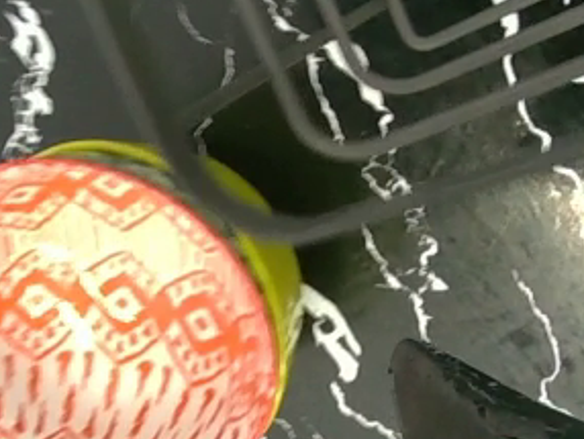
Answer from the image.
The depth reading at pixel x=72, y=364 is 0.274 m.
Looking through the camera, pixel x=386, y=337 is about 0.267 m away.
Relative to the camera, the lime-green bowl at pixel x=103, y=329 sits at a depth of 0.276 m.
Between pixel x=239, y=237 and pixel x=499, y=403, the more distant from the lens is pixel x=239, y=237.
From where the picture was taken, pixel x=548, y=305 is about 0.242 m away.
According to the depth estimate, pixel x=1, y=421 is 0.253 m from the camera.
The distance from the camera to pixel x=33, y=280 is 0.266 m.
